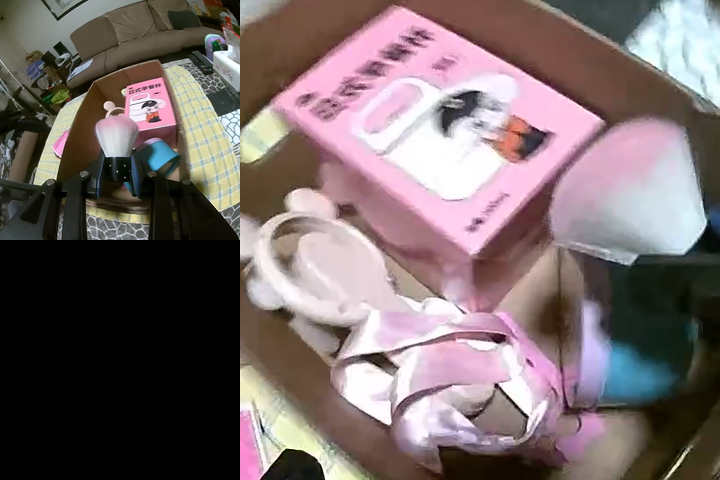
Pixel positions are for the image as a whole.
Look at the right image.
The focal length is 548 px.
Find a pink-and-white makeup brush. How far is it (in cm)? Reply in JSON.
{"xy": [636, 191], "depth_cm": 16.2}
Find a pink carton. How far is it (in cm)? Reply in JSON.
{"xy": [442, 129], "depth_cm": 26.5}
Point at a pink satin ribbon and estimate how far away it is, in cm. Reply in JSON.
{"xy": [459, 377], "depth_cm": 28.9}
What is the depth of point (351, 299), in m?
0.288
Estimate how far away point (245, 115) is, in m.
0.263
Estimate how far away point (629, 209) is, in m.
0.164
